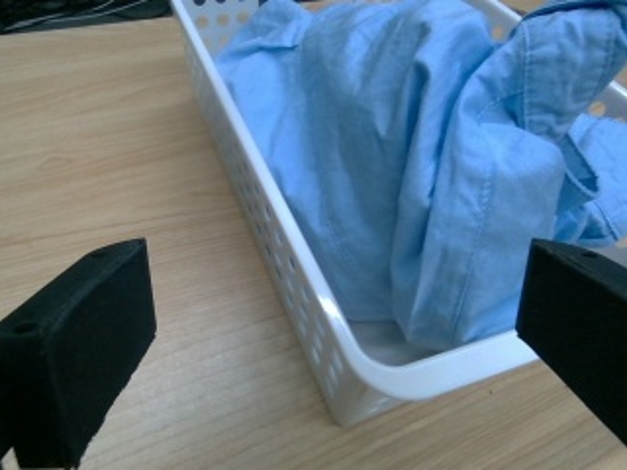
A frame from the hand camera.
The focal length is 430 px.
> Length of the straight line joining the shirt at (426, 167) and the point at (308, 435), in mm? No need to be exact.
125 millimetres
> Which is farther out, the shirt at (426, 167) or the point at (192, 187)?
the point at (192, 187)
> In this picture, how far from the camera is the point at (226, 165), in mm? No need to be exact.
268 millimetres
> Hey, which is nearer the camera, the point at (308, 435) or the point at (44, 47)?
the point at (308, 435)
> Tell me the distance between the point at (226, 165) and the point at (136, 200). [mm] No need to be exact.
60 millimetres
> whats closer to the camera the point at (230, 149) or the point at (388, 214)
the point at (388, 214)
